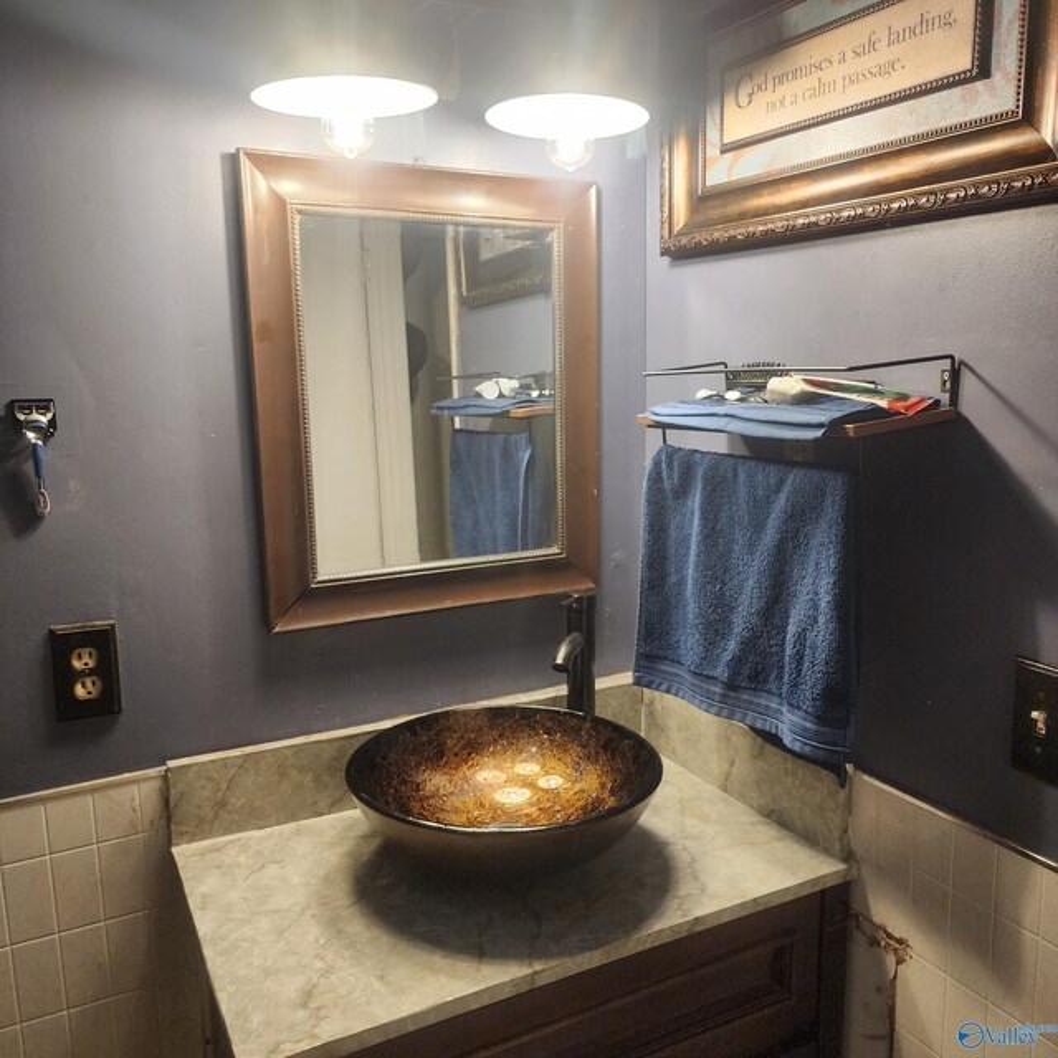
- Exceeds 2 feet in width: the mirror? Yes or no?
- no
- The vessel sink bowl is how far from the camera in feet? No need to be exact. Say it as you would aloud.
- six feet
